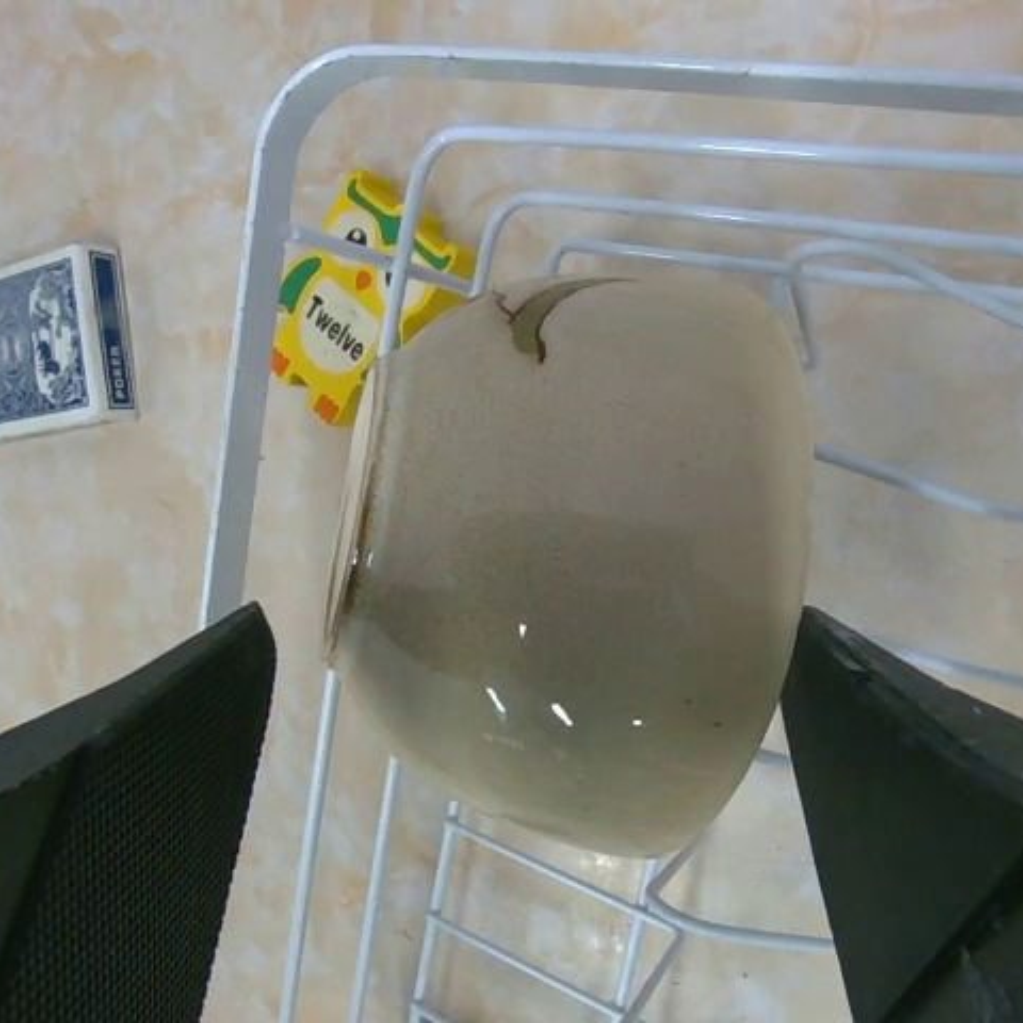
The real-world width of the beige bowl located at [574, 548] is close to 2.8 inches.
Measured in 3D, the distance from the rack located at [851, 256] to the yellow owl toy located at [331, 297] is 6.0 inches.
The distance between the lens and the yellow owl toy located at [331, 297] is 11.2 inches.
